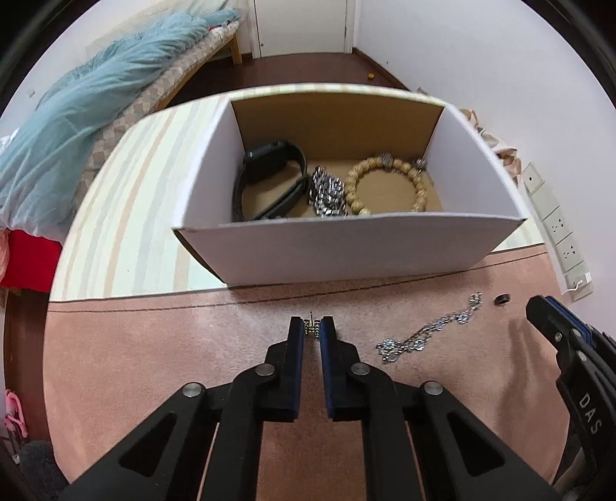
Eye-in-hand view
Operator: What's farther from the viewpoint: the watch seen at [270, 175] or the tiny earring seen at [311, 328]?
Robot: The watch
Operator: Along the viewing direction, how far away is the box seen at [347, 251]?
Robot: Approx. 4.4 inches
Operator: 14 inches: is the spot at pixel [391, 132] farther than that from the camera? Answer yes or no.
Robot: No
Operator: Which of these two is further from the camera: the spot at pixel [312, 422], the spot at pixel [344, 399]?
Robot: The spot at pixel [312, 422]
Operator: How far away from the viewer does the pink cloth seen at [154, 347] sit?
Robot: Approx. 5.2 inches
